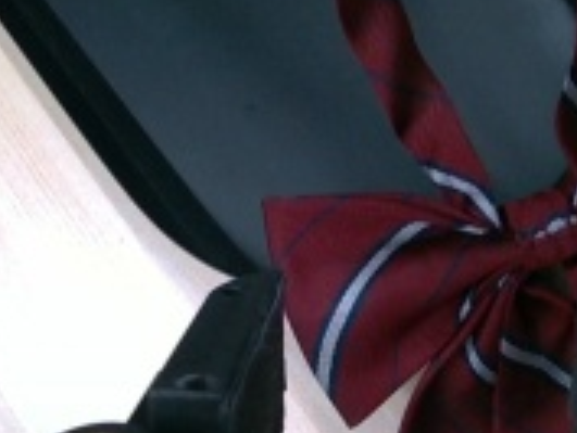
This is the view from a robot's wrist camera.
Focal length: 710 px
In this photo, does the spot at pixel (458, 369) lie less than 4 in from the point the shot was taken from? no
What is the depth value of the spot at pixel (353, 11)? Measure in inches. 6
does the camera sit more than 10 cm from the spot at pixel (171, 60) yes
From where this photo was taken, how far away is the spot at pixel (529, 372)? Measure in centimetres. 18
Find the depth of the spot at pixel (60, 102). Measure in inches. 10
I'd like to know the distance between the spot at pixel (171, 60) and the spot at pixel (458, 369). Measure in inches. 6
